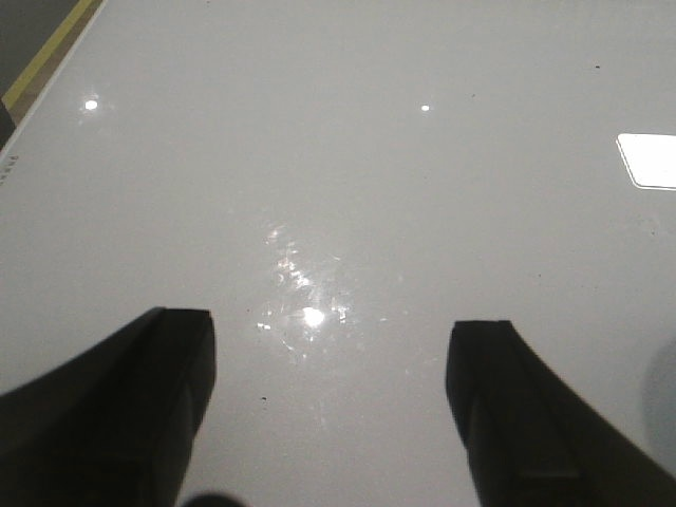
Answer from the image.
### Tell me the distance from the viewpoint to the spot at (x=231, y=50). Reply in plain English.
Along the camera's viewing axis, the spot at (x=231, y=50) is 634 millimetres out.

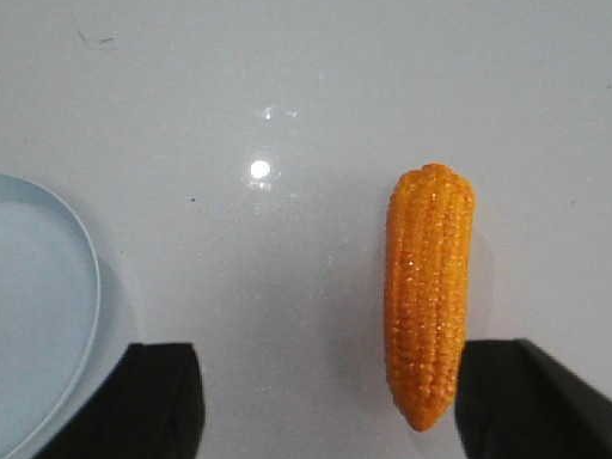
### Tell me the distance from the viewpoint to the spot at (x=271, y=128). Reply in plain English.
Along the camera's viewing axis, the spot at (x=271, y=128) is 394 millimetres out.

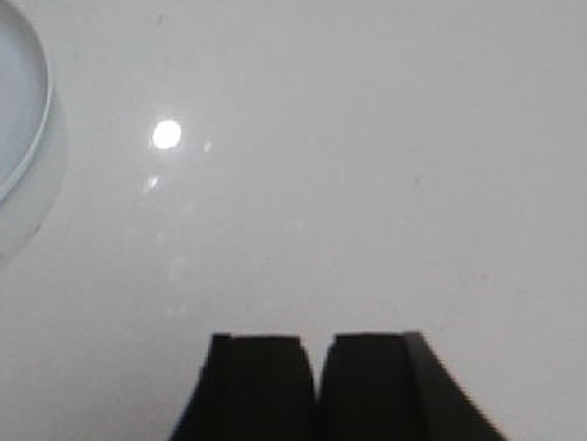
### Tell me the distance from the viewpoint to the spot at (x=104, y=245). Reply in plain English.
Along the camera's viewing axis, the spot at (x=104, y=245) is 431 millimetres out.

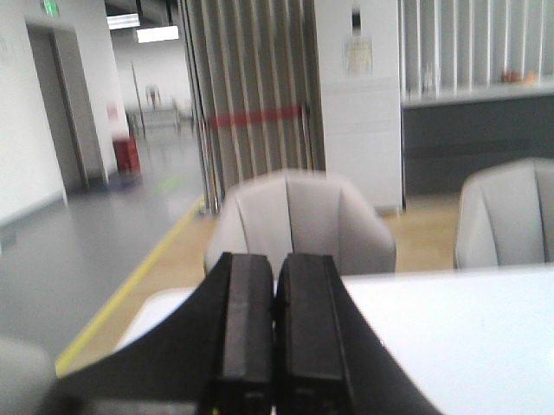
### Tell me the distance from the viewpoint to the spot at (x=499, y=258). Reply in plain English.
Along the camera's viewing axis, the spot at (x=499, y=258) is 1048 millimetres out.

